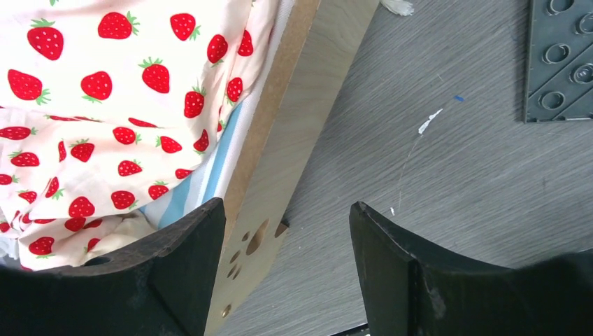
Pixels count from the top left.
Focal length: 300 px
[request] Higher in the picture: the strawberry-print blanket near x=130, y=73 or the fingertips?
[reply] the strawberry-print blanket near x=130, y=73
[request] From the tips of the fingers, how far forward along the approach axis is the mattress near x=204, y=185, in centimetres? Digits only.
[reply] 6.2
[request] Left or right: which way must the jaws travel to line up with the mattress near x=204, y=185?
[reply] left
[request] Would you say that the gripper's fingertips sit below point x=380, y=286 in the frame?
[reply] no
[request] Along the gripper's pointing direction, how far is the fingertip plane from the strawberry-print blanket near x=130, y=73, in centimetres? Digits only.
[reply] 7.5
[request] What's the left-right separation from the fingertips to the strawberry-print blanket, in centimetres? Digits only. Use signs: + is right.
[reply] -9.1
